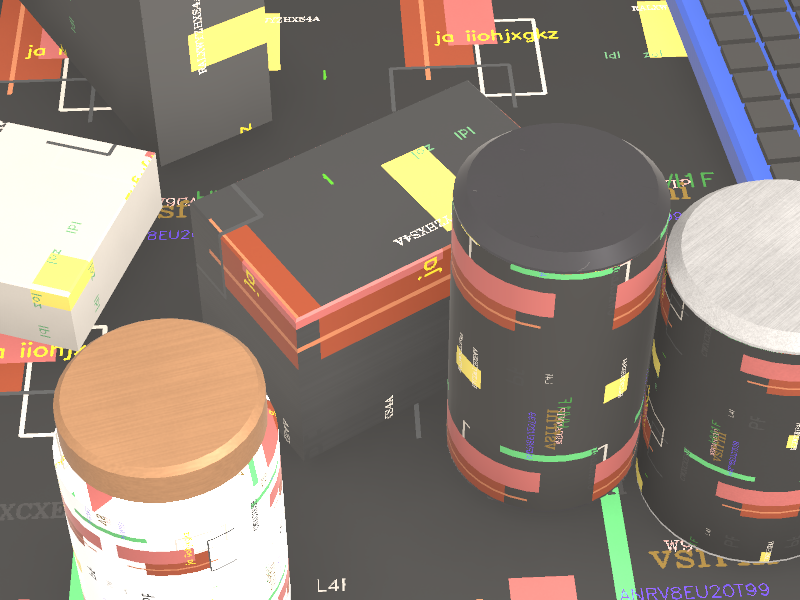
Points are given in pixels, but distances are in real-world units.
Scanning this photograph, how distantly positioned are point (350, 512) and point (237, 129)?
0.201 metres

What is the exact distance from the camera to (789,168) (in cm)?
71.2

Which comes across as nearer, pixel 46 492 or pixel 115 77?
pixel 46 492

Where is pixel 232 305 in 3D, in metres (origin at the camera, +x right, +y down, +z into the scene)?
(-0.058, 0.002, 0.626)

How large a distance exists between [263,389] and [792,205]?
0.574ft

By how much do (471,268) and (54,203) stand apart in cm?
20.1

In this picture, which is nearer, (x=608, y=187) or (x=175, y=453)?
(x=175, y=453)

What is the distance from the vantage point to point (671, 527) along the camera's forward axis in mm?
603

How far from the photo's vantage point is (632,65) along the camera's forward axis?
2.572 feet

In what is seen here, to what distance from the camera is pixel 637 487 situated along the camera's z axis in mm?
624

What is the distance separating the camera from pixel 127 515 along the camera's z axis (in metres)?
0.504

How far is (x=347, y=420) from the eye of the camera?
24.82 inches

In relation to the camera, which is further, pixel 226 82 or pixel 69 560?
pixel 226 82

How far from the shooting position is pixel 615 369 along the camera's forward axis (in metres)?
0.568

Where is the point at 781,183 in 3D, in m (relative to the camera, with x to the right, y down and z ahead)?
(0.119, -0.036, 0.568)

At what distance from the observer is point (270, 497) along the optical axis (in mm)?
527

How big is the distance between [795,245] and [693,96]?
0.760 feet

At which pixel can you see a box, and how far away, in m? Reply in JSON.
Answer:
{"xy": [345, 266], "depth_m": 0.597}
